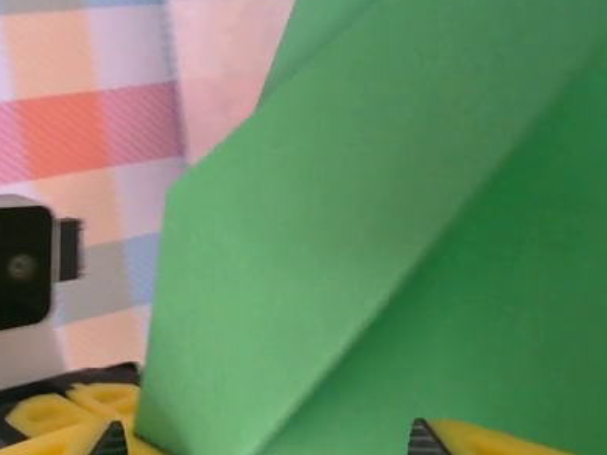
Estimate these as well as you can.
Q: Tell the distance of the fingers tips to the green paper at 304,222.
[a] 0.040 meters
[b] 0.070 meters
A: [a] 0.040 meters
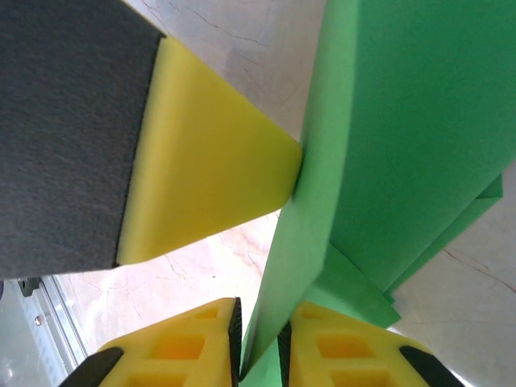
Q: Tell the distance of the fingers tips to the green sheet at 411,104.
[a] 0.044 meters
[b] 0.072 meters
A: [b] 0.072 meters
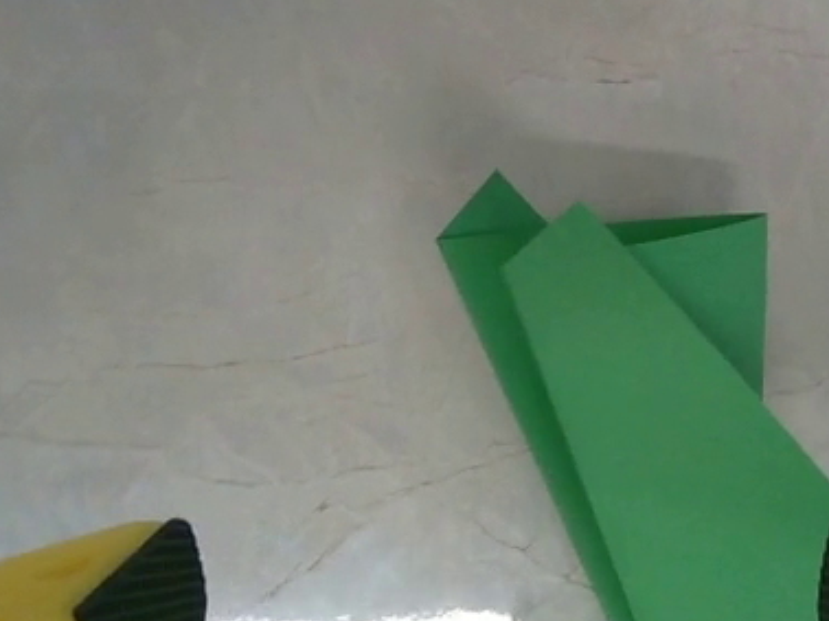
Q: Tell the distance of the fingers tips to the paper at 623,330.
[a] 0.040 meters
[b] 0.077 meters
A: [b] 0.077 meters
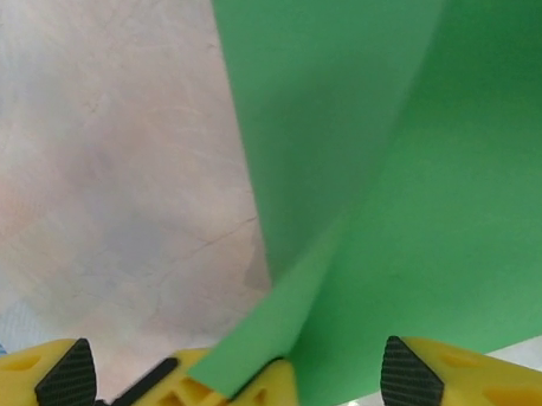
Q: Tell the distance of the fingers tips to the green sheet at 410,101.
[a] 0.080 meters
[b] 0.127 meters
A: [a] 0.080 meters
